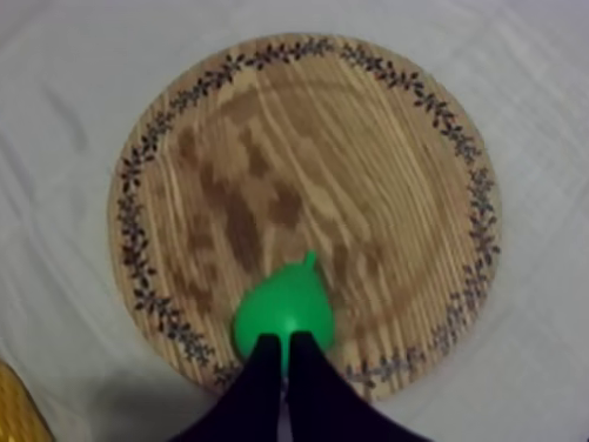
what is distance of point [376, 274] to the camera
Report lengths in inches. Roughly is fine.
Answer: 14 inches from the camera.
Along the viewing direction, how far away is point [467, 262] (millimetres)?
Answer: It's roughly 337 millimetres from the lens.
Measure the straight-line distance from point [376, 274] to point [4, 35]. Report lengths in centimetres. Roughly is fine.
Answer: Close to 48 centimetres.
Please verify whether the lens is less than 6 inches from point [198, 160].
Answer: No
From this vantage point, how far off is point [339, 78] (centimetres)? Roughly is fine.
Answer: The depth is 40 centimetres.
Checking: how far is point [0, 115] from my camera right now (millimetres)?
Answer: I'd estimate 420 millimetres.
